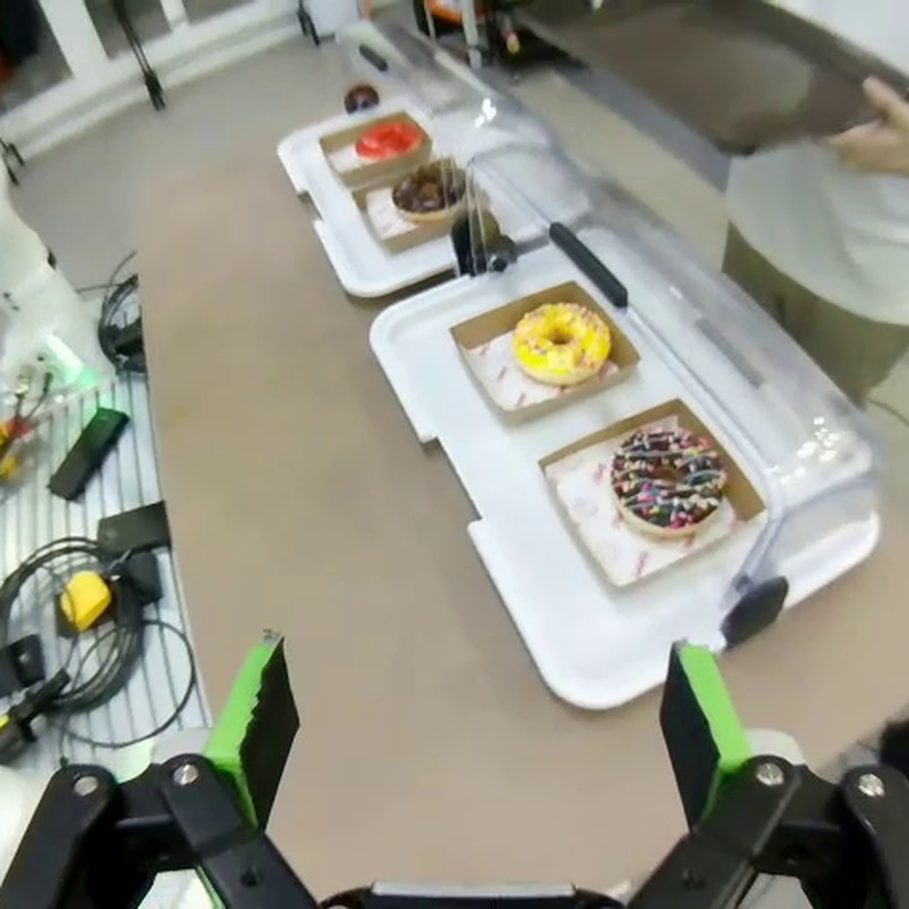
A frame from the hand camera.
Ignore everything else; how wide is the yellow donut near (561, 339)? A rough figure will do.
Approx. 9 centimetres

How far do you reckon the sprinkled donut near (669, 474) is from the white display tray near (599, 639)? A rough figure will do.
Approx. 14 centimetres

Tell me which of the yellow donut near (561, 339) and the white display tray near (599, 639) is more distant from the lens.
The yellow donut

